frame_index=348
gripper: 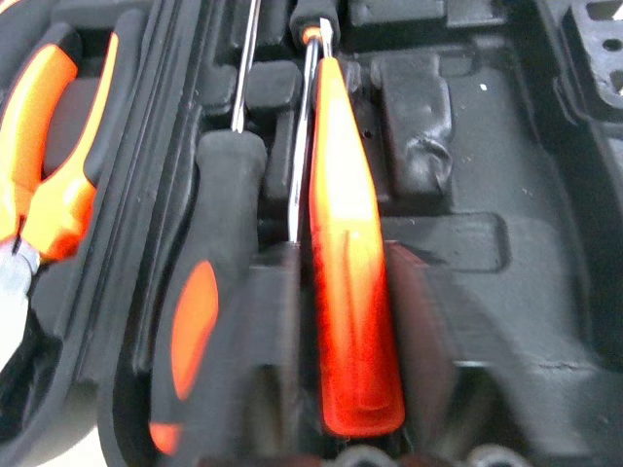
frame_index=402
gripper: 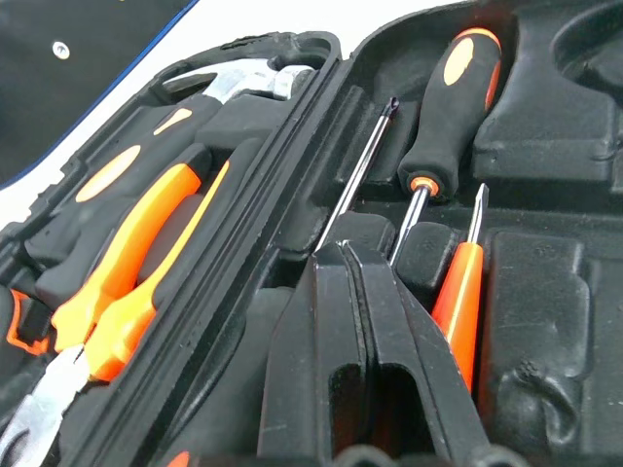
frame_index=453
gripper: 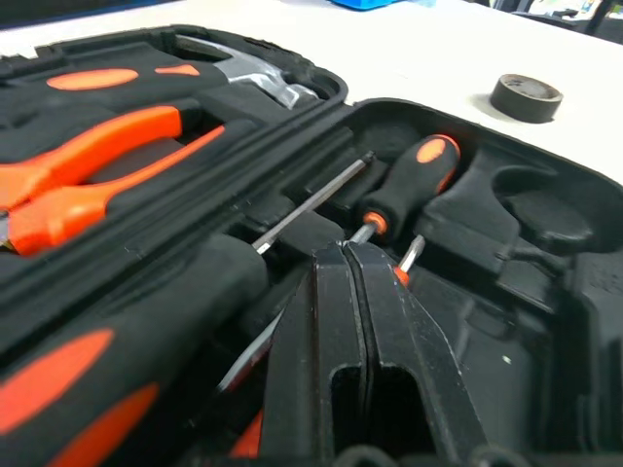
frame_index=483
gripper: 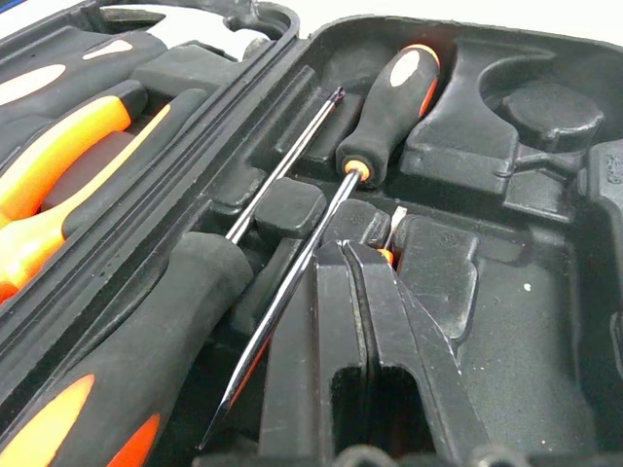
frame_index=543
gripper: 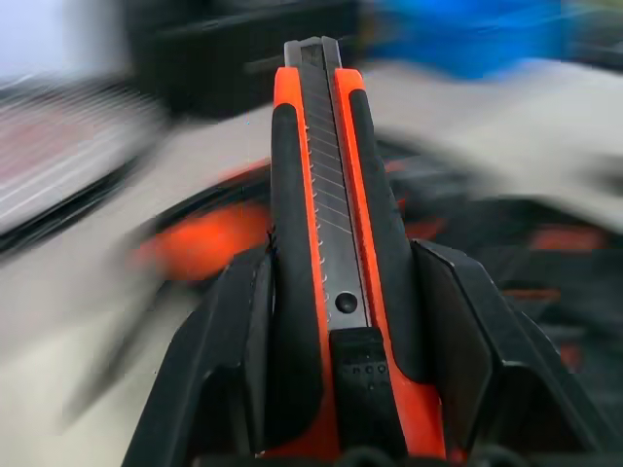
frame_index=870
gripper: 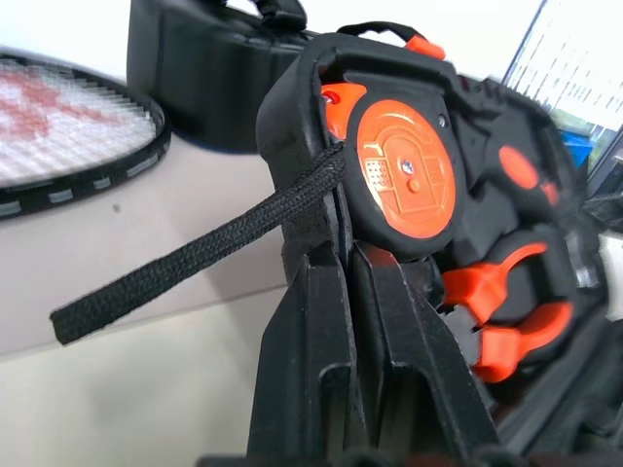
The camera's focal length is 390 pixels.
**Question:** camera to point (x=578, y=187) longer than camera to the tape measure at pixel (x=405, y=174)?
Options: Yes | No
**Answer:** Yes

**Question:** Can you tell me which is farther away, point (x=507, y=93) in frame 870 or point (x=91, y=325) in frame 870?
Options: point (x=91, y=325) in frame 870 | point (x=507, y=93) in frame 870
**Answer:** point (x=507, y=93) in frame 870

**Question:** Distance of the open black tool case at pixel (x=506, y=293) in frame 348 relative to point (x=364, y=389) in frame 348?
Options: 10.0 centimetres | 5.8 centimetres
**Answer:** 5.8 centimetres

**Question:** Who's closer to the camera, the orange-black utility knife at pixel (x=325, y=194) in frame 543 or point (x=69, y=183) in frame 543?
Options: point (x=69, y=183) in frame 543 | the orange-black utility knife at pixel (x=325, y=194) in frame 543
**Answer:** the orange-black utility knife at pixel (x=325, y=194) in frame 543

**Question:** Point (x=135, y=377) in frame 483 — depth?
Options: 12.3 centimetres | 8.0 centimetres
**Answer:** 8.0 centimetres

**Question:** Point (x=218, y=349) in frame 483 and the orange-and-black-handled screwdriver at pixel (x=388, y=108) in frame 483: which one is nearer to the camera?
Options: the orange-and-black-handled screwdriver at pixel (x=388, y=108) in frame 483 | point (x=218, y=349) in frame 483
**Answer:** point (x=218, y=349) in frame 483

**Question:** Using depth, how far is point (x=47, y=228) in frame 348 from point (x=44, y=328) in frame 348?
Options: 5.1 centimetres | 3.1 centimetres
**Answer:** 3.1 centimetres

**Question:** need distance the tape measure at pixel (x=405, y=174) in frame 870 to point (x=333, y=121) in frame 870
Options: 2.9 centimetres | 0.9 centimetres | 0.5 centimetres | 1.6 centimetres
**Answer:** 2.9 centimetres

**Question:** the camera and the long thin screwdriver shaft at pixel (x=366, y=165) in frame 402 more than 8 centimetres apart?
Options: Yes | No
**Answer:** Yes

